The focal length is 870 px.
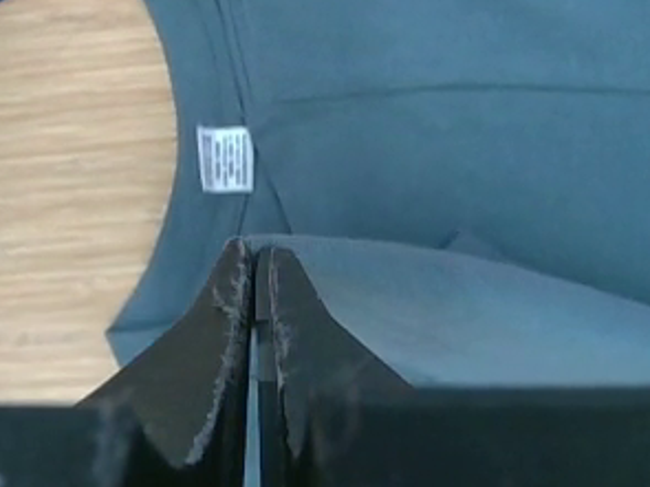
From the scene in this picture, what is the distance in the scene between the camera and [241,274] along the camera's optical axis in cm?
12.8

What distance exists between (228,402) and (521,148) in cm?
28.1

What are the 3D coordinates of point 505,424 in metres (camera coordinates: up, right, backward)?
(-0.007, 0.007, -0.035)

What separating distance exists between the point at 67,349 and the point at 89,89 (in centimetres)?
11.0

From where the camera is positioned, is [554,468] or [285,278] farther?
[285,278]

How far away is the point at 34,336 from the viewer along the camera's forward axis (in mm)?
358

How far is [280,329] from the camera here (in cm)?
10.4

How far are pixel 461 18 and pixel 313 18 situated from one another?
0.061 meters

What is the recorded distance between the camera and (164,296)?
0.353 m

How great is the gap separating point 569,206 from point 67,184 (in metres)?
0.206

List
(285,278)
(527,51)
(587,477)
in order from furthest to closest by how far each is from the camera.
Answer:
(527,51), (285,278), (587,477)

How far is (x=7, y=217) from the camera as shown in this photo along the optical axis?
14.25 inches

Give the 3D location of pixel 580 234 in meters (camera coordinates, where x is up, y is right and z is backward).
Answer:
(0.004, 0.099, -0.342)

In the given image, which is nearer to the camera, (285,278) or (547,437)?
(547,437)

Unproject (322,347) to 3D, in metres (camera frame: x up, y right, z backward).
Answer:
(-0.011, 0.000, -0.099)

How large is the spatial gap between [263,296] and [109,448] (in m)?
0.085

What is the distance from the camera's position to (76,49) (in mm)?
365

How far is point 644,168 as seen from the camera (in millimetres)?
341

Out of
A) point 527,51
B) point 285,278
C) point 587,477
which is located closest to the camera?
point 587,477

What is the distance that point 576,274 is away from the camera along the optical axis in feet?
1.121

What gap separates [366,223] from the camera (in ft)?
1.144
